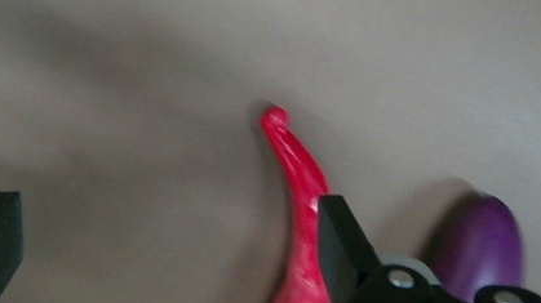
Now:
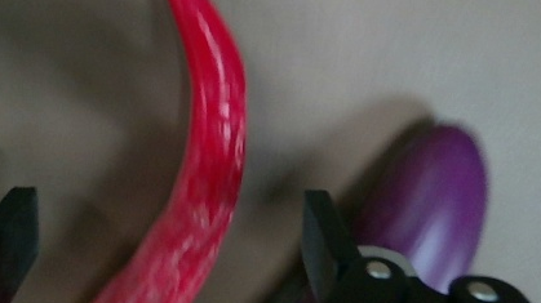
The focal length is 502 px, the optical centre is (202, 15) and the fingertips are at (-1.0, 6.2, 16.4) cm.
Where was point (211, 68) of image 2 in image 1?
[306, 185]
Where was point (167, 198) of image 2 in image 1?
[283, 277]
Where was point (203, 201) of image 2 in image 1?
[312, 272]
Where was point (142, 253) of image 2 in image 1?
out of view
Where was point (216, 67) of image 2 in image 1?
[306, 181]
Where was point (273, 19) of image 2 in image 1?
[343, 145]
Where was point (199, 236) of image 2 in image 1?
[313, 296]
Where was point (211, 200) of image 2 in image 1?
[317, 271]
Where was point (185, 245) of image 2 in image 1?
out of view
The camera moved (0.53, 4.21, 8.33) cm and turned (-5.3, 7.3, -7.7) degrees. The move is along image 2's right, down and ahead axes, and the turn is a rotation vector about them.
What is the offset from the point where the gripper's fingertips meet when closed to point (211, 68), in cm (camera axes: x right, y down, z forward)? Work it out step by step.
Same point in image 1: (306, 185)
Lens distortion: small
With the camera's turn undone = (306, 185) rotated by (5.3, -7.3, 7.7) degrees = (219, 140)
Shift in y = 140 - 68 = 72 px
Pixels from centre = 140 - 15 = 125 px
Depth = (focal length * move down - pixels from centre * move ahead) / shift = (502 * 4.21 - 125 * 8.33) / 72 = (2113.42 - 1041.25) / 72 = 1072.17 / 72 = 14.9 cm
Right of the camera = (x - centre x) * depth / focal length = (211 - 202) * 14.9 / 502 = 0.3 cm
Down from the camera = (y - centre y) * depth / focal length = (68 - 15) * 14.9 / 502 = 1.6 cm
From the fingertips = (right, down, depth) - fingertips = (0.3, 1.6, 14.9) - (-1.0, 6.2, 16.4) = (1.3, -4.6, -1.5) cm
Between the fingers? no
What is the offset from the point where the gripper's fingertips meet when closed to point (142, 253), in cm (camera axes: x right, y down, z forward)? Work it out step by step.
Same point in image 1: out of view, so can't triangulate
Depth: about 15.5 cm
Right of the camera = (x - centre x) * depth / focal length = (142 - 202) * 15.5 / 502 = -1.9 cm
Down from the camera = (y - centre y) * depth / focal length = (253 - 15) * 15.5 / 502 = 7.3 cm
From the fingertips = (right, down, depth) - fingertips = (-1.9, 7.3, 15.5) - (-1.0, 6.2, 16.4) = (-0.9, 1.1, -0.9) cm
Between the fingers? maybe
